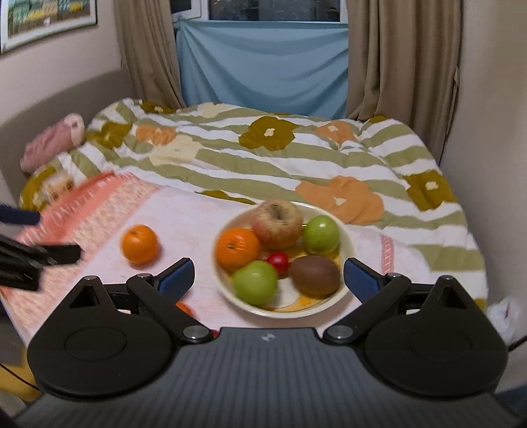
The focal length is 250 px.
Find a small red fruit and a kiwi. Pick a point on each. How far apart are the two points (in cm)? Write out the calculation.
Small red fruit: at (279, 259), depth ≈ 30.7 cm
Kiwi: at (315, 275), depth ≈ 27.7 cm
Offset in the image plane ≈ 4.4 cm
Depth offset = 30.7 − 27.7 = 3.0 cm
Total distance = √(offset in the image plane² + depth offset²) = √(4.4² + 3.0²) = 5.3 cm
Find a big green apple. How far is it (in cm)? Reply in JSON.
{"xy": [255, 282], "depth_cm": 26.0}
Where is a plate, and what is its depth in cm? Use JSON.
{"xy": [290, 304], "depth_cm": 28.2}
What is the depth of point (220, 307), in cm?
28.4
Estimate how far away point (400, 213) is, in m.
0.659
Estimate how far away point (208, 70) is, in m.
1.478
